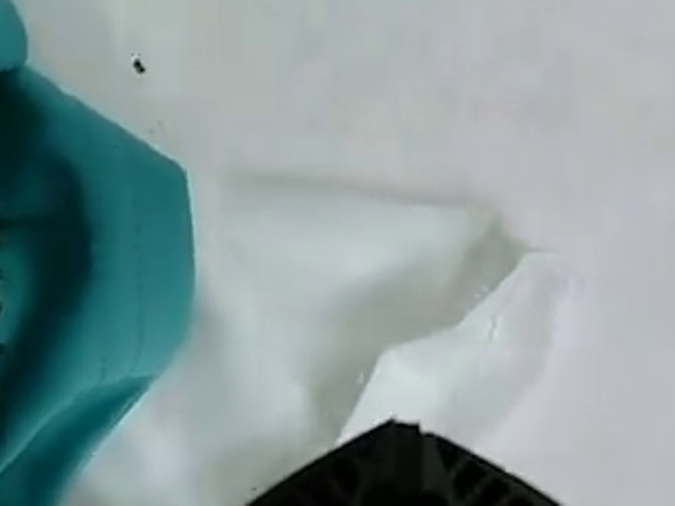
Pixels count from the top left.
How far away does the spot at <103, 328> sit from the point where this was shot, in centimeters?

Approximately 19.9 cm.

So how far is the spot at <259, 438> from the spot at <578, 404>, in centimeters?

Looks like 7.4 cm.

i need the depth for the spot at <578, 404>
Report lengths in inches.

About 9.1 in.

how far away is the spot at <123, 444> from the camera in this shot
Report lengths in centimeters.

Depth: 22.3 cm.

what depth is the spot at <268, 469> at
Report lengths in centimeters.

The spot at <268, 469> sits about 22.2 cm away.

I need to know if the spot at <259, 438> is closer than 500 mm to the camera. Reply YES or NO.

YES.

